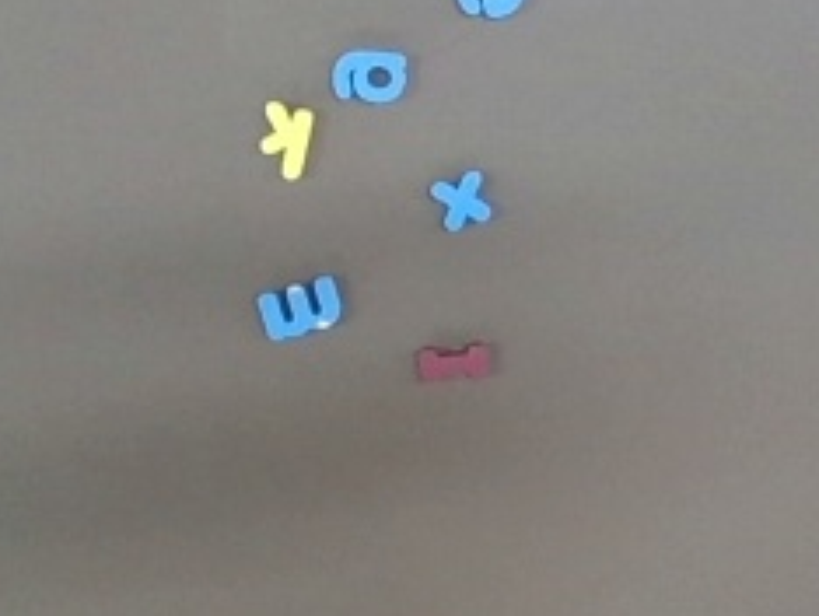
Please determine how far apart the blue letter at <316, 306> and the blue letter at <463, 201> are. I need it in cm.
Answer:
8.7
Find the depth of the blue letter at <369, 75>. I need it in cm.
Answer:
62.8
